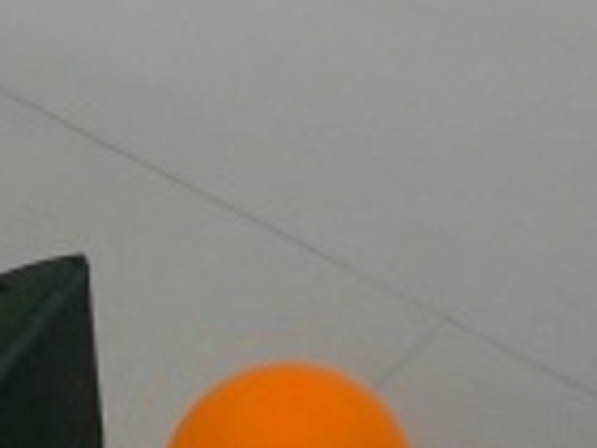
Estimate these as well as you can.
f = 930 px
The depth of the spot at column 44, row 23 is 0.330 m.
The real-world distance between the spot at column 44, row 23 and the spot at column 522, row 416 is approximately 0.227 m.
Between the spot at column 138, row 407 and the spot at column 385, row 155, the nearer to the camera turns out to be the spot at column 138, row 407.
